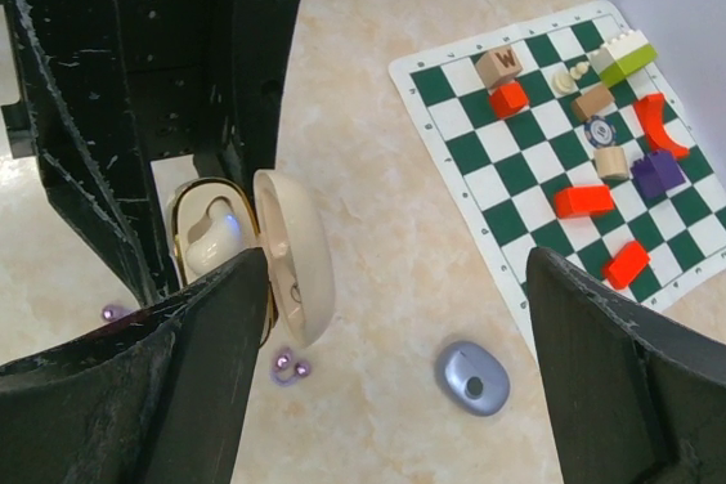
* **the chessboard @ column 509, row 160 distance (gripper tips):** 16.2 in
